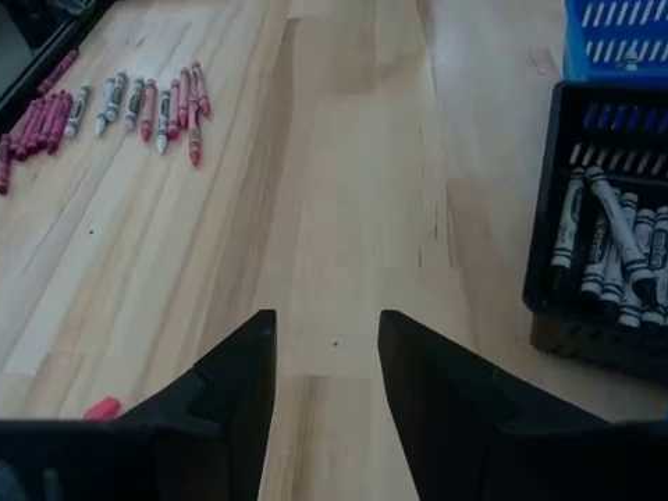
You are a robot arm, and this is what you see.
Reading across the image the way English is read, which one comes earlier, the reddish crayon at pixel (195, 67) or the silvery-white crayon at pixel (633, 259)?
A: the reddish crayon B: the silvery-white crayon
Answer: A
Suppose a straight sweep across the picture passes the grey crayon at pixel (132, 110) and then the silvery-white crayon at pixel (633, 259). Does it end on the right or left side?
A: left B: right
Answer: B
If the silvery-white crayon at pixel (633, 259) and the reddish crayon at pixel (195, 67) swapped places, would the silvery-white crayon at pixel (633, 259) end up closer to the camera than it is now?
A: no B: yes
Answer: A
